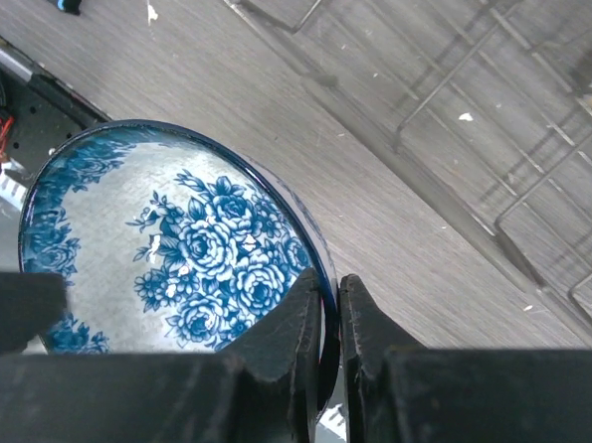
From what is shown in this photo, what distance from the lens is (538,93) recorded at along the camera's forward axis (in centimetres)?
33.0

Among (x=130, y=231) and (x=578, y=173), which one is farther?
(x=578, y=173)

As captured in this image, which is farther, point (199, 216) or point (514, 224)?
point (514, 224)

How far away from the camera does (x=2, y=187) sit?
455mm

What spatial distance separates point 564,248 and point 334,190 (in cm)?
21.0

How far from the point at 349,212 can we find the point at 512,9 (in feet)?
0.684

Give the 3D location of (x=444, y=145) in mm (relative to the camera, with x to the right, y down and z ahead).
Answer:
(127, -65, 356)

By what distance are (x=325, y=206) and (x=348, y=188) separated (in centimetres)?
2.7

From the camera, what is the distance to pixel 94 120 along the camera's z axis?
0.419 metres

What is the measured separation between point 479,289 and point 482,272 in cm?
1.7

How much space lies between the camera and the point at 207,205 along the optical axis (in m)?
0.172

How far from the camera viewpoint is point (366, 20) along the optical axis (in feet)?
1.131

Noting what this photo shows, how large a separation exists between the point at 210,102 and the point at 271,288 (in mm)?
261

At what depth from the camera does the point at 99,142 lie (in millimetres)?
147

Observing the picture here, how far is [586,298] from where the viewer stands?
1.189ft

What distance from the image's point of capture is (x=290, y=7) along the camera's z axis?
35.5cm

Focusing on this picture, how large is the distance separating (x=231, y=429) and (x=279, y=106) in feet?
1.177

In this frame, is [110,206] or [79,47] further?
[79,47]

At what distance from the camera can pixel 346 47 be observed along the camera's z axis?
0.353 metres

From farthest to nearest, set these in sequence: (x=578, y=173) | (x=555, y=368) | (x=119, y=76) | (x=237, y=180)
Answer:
(x=119, y=76) → (x=578, y=173) → (x=237, y=180) → (x=555, y=368)

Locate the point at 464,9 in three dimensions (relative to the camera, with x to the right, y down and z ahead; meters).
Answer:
(0.132, -0.167, 0.327)

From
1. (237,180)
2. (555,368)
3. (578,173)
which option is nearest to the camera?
(555,368)

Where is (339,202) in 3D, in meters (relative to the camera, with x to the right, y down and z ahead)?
(0.041, -0.017, 0.389)
